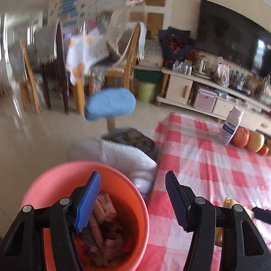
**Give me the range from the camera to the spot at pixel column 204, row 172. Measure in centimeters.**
About 30.8 centimeters.

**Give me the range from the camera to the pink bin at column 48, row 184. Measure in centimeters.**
About 20.2 centimeters.

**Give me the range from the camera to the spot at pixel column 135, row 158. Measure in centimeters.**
About 32.0 centimeters.

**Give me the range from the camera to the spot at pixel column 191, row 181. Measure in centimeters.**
About 28.5 centimeters.

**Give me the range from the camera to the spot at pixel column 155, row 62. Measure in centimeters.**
About 135.0 centimeters.

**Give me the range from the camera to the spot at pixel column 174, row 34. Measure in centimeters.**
About 115.0 centimeters.

